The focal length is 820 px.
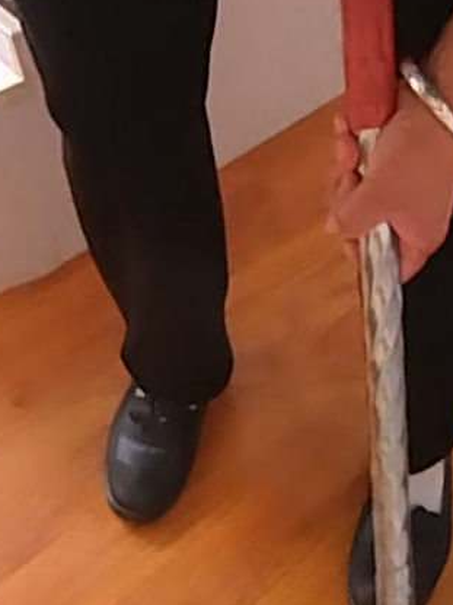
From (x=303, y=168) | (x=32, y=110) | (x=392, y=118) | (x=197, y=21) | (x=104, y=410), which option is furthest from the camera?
(x=303, y=168)

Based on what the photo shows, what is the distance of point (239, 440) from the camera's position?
2.932 ft

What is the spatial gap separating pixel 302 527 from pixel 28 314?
0.422m

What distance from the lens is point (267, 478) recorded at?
858 millimetres

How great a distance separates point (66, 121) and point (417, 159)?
251 mm

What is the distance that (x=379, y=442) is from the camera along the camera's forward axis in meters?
0.515

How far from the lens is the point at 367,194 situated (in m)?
0.462

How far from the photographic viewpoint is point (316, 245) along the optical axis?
1053 millimetres

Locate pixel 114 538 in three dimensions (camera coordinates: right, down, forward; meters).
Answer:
(-0.113, 0.239, 0.826)

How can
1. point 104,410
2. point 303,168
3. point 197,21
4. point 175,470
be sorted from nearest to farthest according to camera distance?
point 197,21 → point 175,470 → point 104,410 → point 303,168

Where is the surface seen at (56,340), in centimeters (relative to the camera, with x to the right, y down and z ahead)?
(-19.7, 4.6, 98.6)

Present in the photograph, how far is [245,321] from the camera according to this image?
99.8cm

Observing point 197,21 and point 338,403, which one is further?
point 338,403

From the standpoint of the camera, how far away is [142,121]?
23.47 inches

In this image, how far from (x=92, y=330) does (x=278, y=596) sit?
15.45 inches

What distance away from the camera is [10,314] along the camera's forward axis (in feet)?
3.310

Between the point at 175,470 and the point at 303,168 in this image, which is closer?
the point at 175,470

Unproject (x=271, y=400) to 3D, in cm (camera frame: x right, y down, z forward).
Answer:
(5.1, 11.0, 92.3)

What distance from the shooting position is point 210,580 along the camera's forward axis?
2.593ft

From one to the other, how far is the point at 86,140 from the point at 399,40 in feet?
0.759

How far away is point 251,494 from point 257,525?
3.7cm

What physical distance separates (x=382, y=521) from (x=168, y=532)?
352mm

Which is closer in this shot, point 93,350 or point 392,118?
point 392,118
